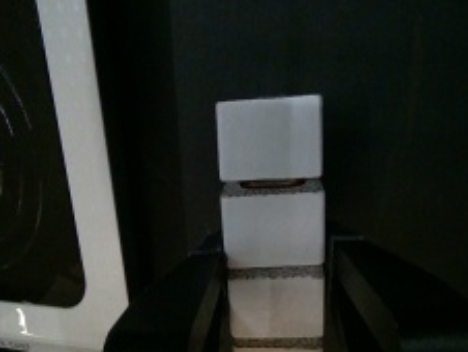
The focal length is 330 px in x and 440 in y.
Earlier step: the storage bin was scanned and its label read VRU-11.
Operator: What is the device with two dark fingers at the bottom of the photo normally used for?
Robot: It is used for grasping and moving objects.
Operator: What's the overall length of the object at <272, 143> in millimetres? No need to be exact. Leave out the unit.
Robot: 34
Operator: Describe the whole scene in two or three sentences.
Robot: A column of pale, block-like pieces with speckled grey edges runs up the middle of a dark surface. Two dark gripper fingers reach in from the bottom on either side of the column. On the left is part of a glossy black panel with a white frame and faint curved lines.
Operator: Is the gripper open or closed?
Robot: The gripper is open, with a gap between its two fingers.
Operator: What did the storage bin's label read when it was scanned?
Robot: VRU-11
